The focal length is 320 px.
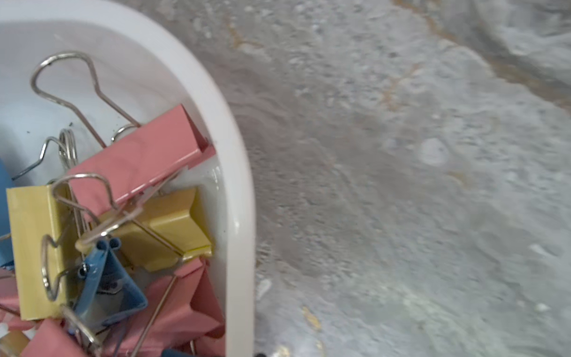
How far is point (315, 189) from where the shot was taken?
13.5cm

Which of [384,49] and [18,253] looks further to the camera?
[384,49]

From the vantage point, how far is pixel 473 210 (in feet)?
0.443

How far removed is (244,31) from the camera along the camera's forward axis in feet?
0.434

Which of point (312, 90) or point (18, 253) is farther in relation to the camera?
point (312, 90)

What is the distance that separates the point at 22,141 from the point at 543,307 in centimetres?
22.2

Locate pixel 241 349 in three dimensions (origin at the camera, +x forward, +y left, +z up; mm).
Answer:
(70, 10, -37)

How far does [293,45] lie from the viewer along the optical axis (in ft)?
0.435

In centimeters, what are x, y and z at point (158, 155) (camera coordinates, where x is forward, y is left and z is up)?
(9.9, 4.2, 0.7)

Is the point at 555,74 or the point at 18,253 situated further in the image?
the point at 555,74

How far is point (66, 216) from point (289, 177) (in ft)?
0.280

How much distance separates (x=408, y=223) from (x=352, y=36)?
7.3cm

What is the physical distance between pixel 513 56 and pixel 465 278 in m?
0.080

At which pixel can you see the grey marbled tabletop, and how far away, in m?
(477, 239), 0.135 m

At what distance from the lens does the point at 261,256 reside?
136 millimetres

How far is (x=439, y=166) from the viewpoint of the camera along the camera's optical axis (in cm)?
13.4

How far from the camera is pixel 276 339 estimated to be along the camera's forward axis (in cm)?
13.7

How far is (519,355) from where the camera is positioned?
0.138 meters

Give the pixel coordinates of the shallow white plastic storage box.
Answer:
(106, 7)
